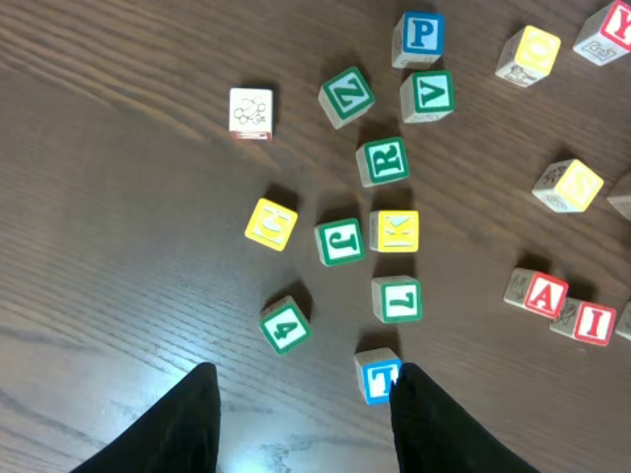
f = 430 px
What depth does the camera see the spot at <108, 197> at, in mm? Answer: 322
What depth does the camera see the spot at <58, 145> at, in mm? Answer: 317
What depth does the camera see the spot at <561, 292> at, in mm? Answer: 329
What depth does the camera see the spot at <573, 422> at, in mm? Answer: 365
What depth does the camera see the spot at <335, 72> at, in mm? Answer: 337
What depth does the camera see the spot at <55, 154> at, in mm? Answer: 317
